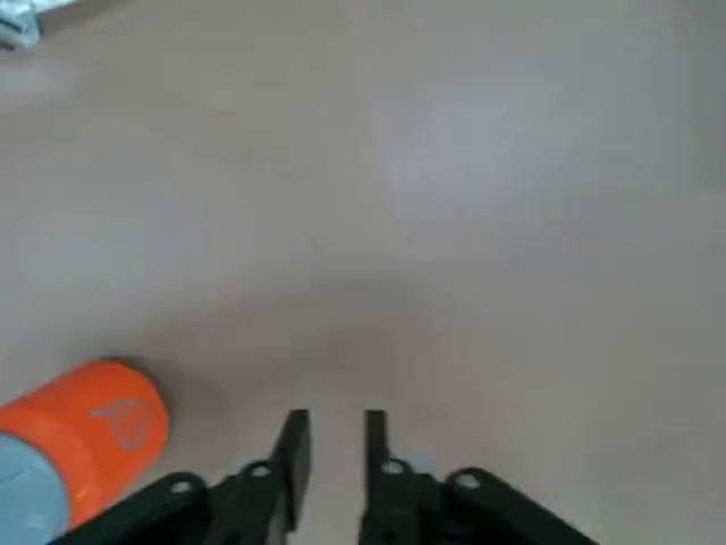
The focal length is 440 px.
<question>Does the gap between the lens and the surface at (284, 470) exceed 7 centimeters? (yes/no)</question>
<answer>yes</answer>
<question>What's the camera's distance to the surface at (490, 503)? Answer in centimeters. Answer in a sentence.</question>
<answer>The camera sees the surface at (490, 503) at a depth of 9.3 centimeters.</answer>
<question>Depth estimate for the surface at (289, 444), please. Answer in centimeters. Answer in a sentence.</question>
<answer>The z-distance from the camera to the surface at (289, 444) is 12.7 centimeters.</answer>
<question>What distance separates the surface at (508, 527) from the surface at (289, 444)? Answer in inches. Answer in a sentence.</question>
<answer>A straight line from the surface at (508, 527) to the surface at (289, 444) would be 2.5 inches long.</answer>
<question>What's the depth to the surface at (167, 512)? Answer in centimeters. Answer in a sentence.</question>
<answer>The estimated depth of the surface at (167, 512) from the camera is 9.7 centimeters.</answer>
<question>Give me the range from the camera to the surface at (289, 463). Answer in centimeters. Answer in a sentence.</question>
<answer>The distance between the lens and the surface at (289, 463) is 11.8 centimeters.</answer>
